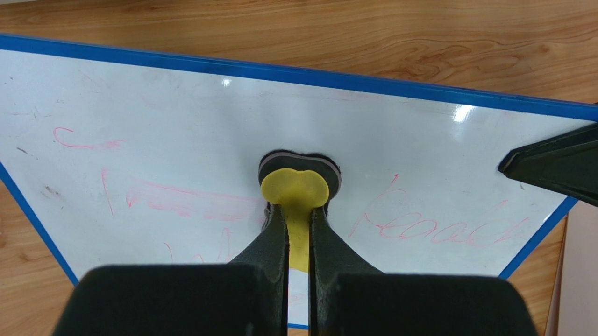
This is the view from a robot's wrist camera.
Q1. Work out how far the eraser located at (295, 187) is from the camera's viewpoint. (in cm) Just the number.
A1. 13

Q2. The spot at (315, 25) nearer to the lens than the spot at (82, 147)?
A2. no

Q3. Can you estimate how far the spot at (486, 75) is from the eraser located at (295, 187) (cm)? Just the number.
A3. 26

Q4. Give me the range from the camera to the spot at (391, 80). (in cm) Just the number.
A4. 12

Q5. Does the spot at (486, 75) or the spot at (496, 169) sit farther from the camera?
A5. spot at (486, 75)

